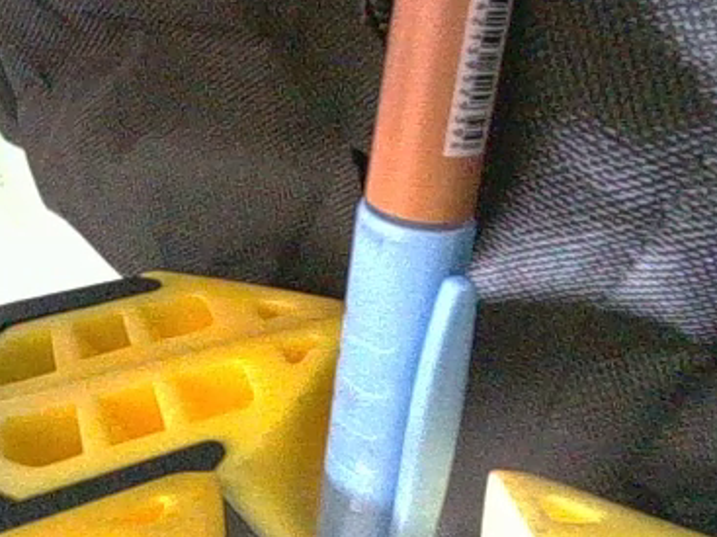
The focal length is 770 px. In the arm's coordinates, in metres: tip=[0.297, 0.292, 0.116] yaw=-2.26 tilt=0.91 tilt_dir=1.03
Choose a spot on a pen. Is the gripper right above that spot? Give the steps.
Pen: pixel (401, 373)
Going straight down, the gripper lands at: (422, 466)
Gap right in the picture ≈ -0.004 m
Gap up in the picture ≈ 0.014 m
Picture right, in the arm's axes = (cos(yaw), sin(yaw)) = (cos(-2.26), sin(-2.26)) = (-0.636, -0.772)
Picture up, in the arm's axes = (-sin(yaw), cos(yaw)) = (0.772, -0.636)
Move = gap right × picture right + gap up × picture up = -0.004 × (-0.636, -0.772) + 0.014 × (0.772, -0.636) = (0.013, -0.006) m
Target = tip + move = (0.297, 0.292) + (0.013, -0.006) = (0.310, 0.286) m
Distance to move = √(0.013² + (-0.006)²) = 0.014 m
Lined up (within 0.02 m)? 0.014 < 0.02, so yes
